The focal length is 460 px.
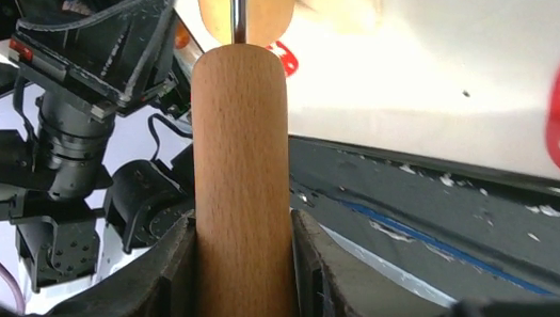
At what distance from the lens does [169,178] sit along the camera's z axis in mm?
471

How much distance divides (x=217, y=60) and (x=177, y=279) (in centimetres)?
6.7

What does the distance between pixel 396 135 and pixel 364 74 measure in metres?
0.04

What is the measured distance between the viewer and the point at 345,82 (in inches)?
8.92

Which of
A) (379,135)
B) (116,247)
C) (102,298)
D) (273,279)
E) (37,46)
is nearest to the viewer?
(102,298)

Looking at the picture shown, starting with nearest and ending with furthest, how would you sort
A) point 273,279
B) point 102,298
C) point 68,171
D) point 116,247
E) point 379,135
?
point 102,298, point 273,279, point 379,135, point 68,171, point 116,247

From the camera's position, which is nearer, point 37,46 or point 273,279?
point 273,279

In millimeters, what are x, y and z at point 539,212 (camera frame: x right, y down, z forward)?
(101, 21, 186)

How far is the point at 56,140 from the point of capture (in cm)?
34.7

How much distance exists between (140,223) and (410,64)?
334mm

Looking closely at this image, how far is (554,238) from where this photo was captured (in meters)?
0.19

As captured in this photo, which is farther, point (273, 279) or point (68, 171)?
point (68, 171)

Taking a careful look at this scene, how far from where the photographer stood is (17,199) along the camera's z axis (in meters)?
0.35

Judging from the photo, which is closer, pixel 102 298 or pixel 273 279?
pixel 102 298

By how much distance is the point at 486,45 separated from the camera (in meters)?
0.15

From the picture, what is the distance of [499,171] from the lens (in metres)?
0.18

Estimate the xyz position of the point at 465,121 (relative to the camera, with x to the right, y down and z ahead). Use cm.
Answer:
(7.0, -1.4, 17.8)

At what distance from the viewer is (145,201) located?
0.44 m

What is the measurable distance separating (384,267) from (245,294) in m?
0.29

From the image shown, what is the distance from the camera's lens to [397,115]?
212mm

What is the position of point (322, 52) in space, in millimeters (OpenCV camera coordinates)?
(20, -50, 222)

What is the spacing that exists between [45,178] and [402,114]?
290 millimetres

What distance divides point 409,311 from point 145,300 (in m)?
0.04
